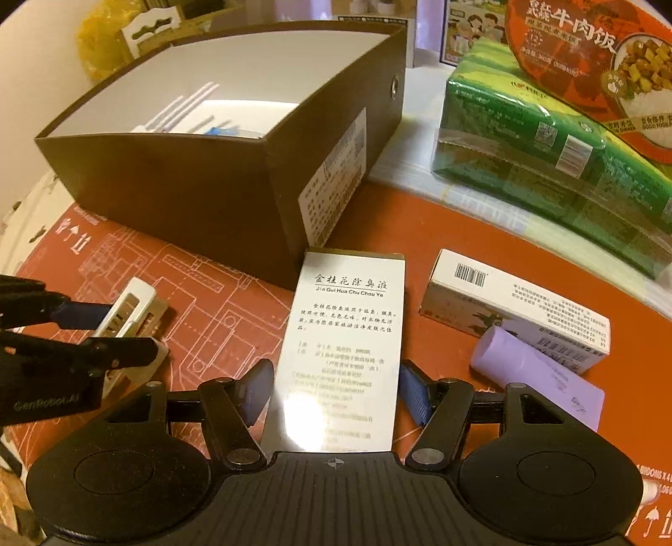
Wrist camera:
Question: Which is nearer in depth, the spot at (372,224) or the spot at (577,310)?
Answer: The spot at (577,310)

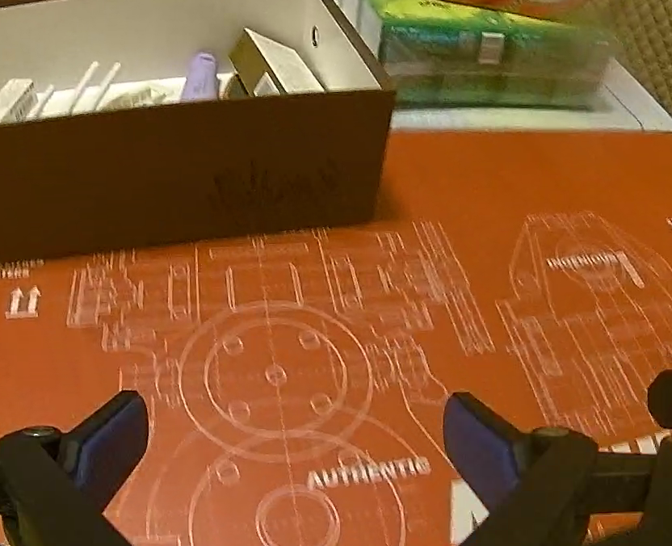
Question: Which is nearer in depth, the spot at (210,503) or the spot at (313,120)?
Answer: The spot at (210,503)

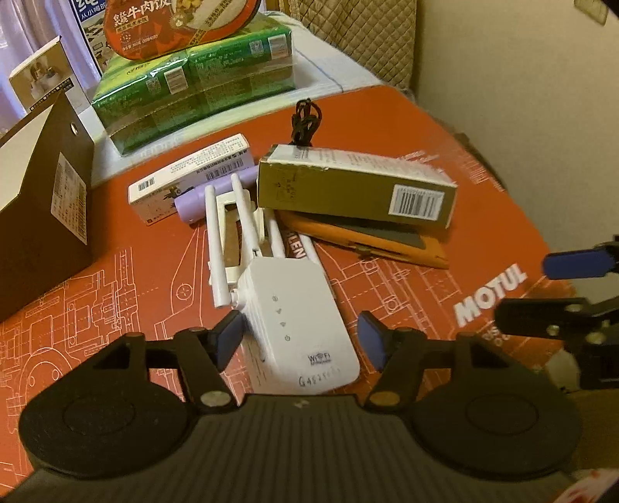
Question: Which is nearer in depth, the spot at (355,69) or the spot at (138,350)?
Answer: The spot at (138,350)

